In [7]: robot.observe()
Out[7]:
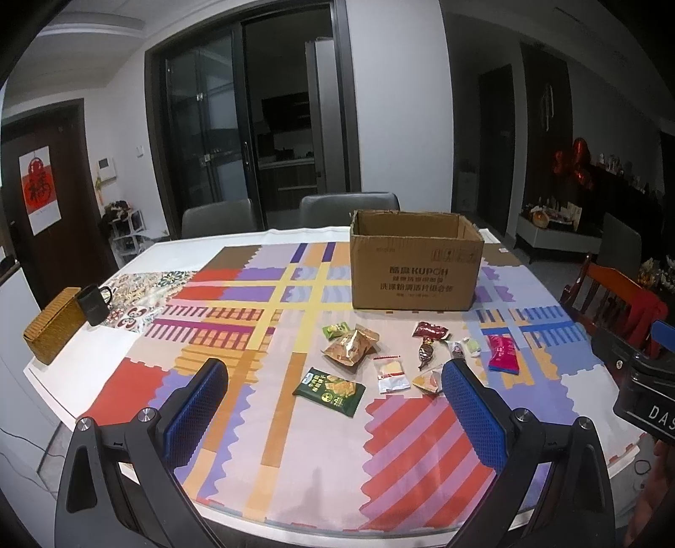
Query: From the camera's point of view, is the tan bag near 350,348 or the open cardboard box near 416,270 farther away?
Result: open cardboard box
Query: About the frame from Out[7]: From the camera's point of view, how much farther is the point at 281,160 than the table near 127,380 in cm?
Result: 312.3
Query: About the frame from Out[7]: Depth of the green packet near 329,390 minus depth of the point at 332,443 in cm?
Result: 5.9
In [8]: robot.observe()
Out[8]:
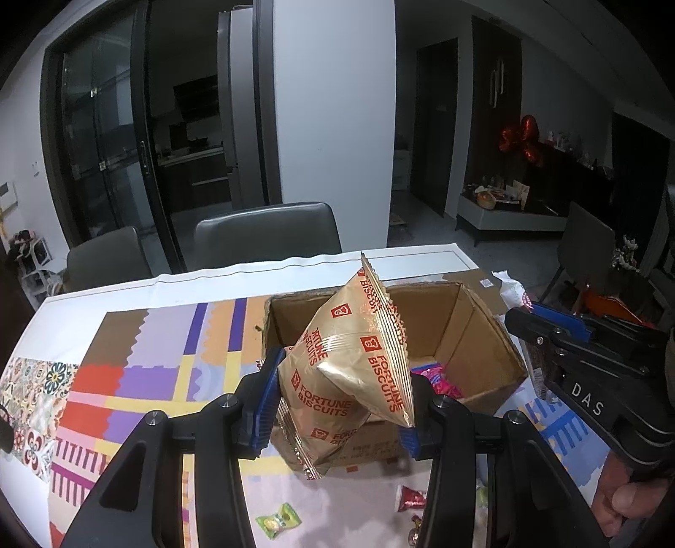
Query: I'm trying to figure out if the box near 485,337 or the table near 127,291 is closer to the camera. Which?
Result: box
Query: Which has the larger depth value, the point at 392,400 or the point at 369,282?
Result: point at 369,282
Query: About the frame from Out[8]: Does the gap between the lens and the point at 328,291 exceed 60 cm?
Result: no
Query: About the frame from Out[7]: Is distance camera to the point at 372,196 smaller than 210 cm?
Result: yes
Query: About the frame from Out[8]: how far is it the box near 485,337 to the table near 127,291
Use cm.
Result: 78.1
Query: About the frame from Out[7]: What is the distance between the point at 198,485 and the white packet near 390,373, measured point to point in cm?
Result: 30.7
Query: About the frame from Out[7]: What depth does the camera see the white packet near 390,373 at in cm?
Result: 35.0
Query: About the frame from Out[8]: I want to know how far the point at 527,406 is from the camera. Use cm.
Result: 28.5
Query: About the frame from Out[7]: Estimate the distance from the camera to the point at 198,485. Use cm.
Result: 21.4
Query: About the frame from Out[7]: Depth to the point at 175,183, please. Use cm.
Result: 172.4
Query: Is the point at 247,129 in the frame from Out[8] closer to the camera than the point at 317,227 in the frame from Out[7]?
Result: no
